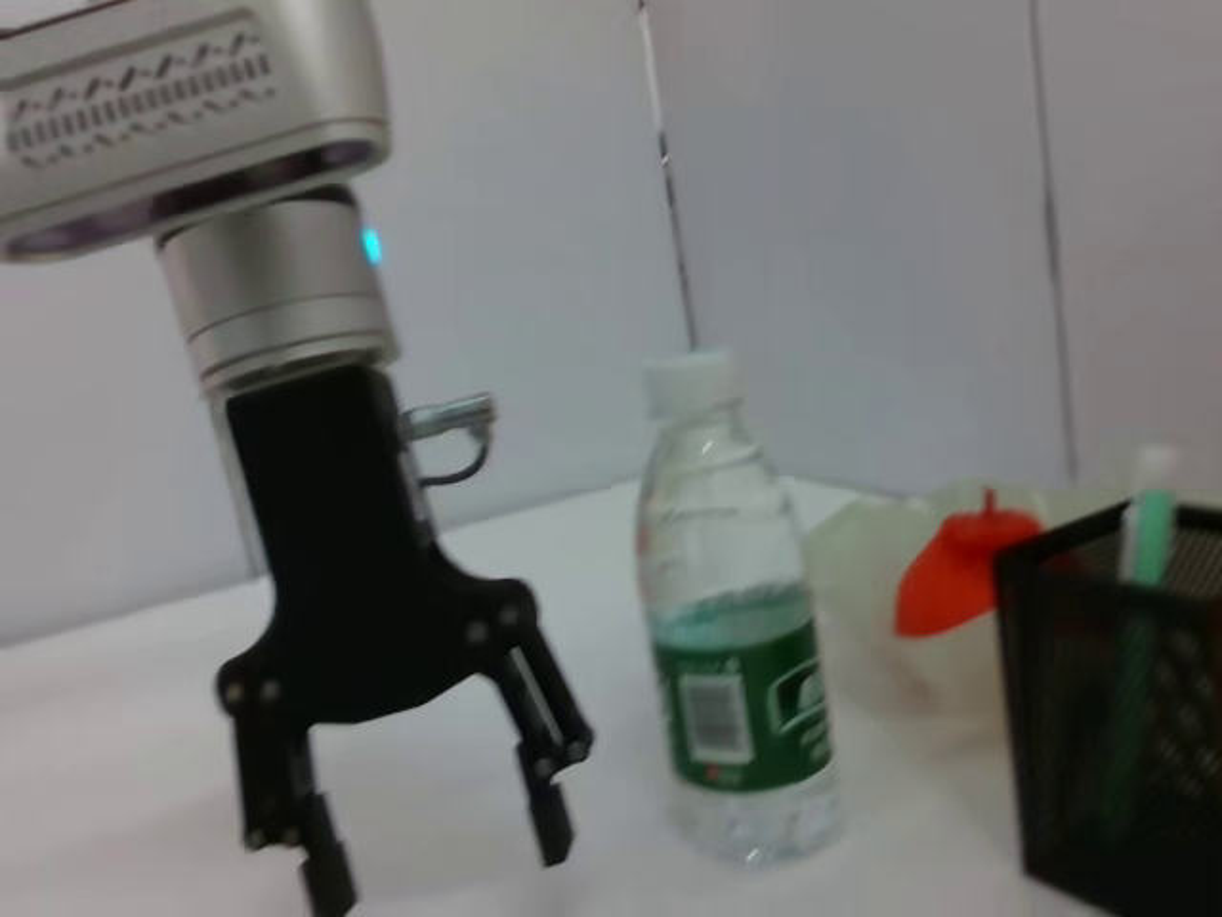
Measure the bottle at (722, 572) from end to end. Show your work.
Physical size ~ 17.5 cm
Endpoints: (687, 355), (769, 860)
Size in the image = sqrt((769 - 687)**2 + (860 - 355)**2) = 512 px
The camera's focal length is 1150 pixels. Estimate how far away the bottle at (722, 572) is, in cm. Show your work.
Depth = focal length * physical size / size in the image = 1150 * 17.5 / 512 = 39.3 cm
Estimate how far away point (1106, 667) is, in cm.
32.4
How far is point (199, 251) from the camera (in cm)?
30.2
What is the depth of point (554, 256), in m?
0.949
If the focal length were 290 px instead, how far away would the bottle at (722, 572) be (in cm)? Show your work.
Depth = focal length * physical size / size in the image = 290 * 17.5 / 512 = 9.9 cm
